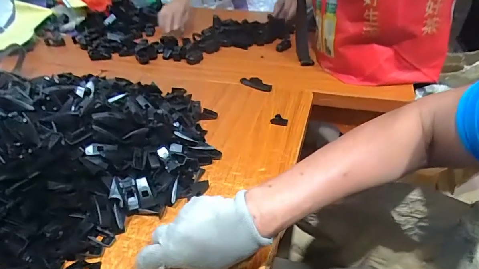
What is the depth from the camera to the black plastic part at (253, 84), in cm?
65.5
